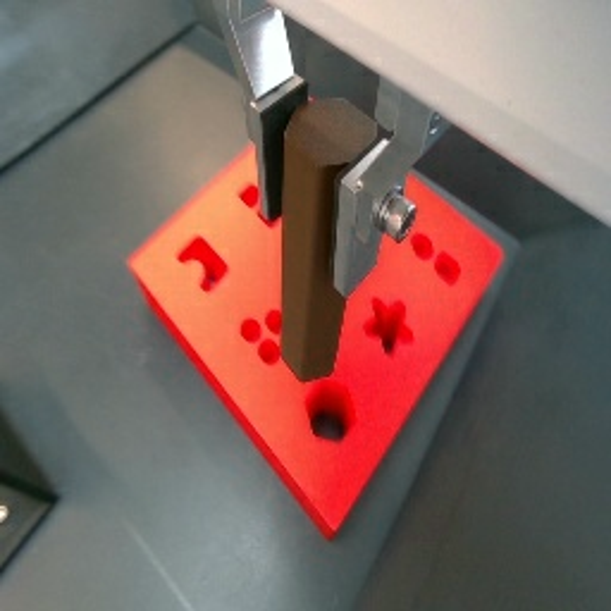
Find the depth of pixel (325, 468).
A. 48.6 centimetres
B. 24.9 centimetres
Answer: B.
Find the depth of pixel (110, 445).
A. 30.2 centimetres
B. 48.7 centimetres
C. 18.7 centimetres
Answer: A.
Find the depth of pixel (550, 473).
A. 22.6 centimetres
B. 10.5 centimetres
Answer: A.
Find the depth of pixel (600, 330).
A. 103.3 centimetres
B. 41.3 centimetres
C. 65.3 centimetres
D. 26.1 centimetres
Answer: D.
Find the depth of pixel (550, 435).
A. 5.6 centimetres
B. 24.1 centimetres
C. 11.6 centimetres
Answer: B.
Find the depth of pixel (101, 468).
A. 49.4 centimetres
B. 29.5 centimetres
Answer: B.
